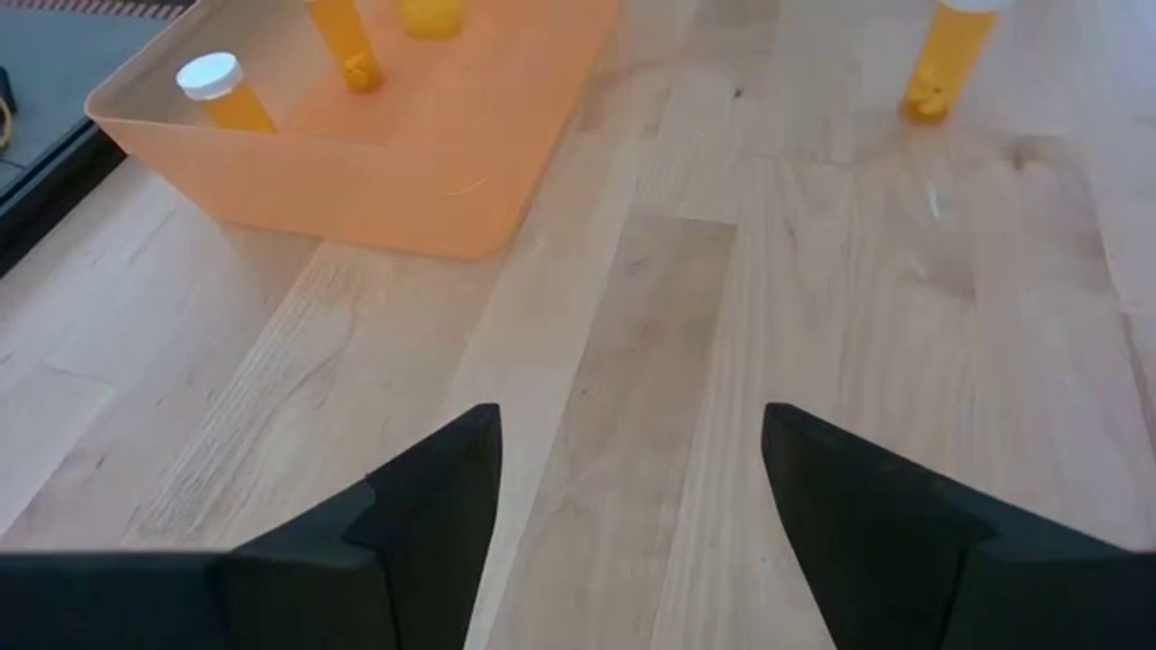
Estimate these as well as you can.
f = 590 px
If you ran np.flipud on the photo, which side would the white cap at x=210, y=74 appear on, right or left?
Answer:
left
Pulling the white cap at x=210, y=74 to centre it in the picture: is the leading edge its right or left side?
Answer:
right
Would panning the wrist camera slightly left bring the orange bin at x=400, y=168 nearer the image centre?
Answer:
yes
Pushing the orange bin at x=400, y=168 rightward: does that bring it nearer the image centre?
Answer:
yes
